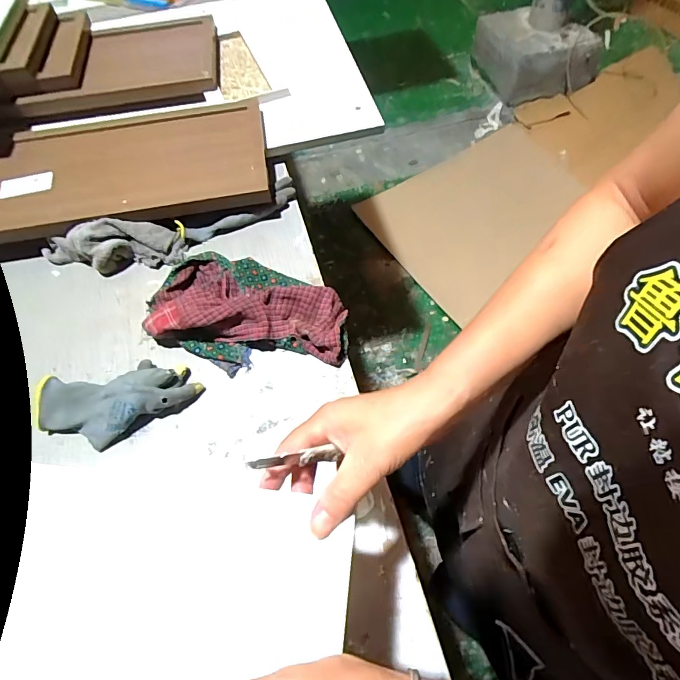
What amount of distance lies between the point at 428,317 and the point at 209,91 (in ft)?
3.049

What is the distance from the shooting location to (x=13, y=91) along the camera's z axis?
27.60 inches

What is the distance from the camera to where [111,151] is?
673mm

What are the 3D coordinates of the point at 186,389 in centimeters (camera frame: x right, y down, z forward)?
(-18.7, 6.0, 51.4)

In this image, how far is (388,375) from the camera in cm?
131.3

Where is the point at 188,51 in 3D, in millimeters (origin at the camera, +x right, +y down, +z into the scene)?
(-299, -571, 836)

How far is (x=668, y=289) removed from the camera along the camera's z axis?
191mm

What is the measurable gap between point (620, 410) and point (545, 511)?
0.102 m

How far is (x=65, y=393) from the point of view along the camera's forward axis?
50.3 cm

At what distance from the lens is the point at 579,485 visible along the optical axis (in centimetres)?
24.9

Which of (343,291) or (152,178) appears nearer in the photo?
(152,178)

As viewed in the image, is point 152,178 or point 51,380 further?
point 152,178

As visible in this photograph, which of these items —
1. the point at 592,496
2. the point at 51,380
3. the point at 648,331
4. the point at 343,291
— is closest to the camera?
the point at 648,331

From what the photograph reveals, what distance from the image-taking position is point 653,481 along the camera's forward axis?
193 mm

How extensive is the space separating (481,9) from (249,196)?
221.1cm

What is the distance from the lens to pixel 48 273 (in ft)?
2.067

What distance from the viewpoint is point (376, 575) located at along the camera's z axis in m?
0.428

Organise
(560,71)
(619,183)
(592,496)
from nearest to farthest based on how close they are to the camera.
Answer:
(592,496) < (619,183) < (560,71)

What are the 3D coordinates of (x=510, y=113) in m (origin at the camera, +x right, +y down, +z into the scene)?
(0.702, -0.936, 1.745)

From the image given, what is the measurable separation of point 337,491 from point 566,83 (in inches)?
80.93

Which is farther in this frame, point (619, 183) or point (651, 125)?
point (651, 125)

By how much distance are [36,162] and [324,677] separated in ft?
2.557

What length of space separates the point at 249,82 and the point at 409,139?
1109mm
